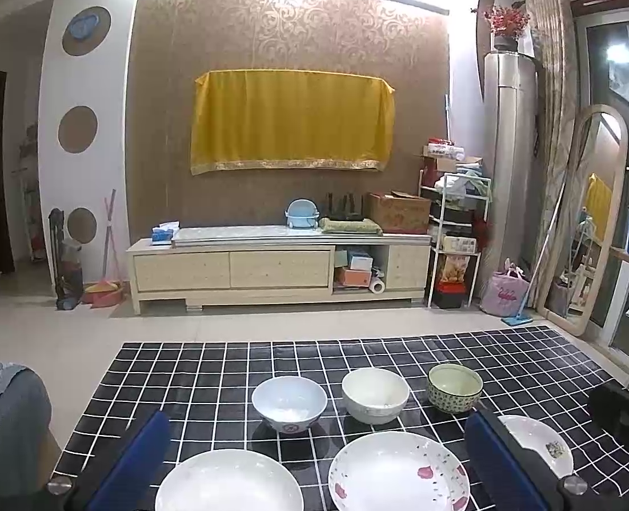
Given the surface at (338, 500) and the surface at (325, 272), the farther one from the lens is the surface at (325, 272).
The surface at (442, 91) appears at a camera distance of 2.13 m.
Between the surface at (40, 342) and the surface at (573, 218), the object deeper in the scene is the surface at (573, 218).
Relative to the camera, the surface at (443, 285) sits at a depth of 2.08 m.
The surface at (481, 46) lies at roughly 2.04 m from the camera.
